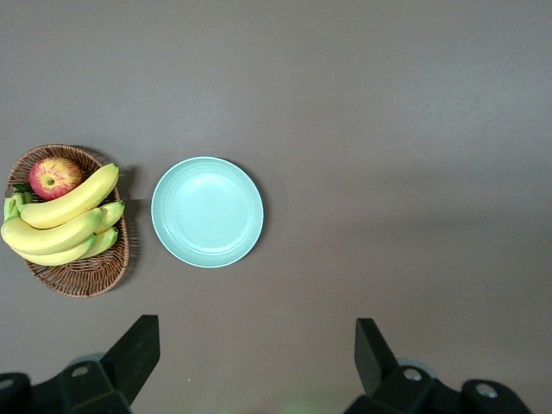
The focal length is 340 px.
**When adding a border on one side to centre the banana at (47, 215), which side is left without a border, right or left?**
right

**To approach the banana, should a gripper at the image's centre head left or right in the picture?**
left

